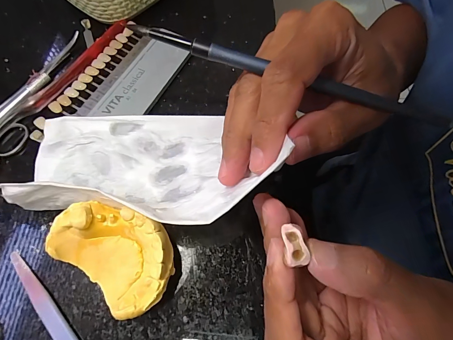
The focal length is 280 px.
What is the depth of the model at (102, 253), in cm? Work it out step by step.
Edge pixels: (63, 210), (158, 302)
Actual size ≈ 7.6 cm
Size in pixels = √((158 - 63)² + (302 - 210)²) = 132 px
Depth = focal length × actual size / size in pixels = 280 × 7.6 / 132 = 16.1 cm
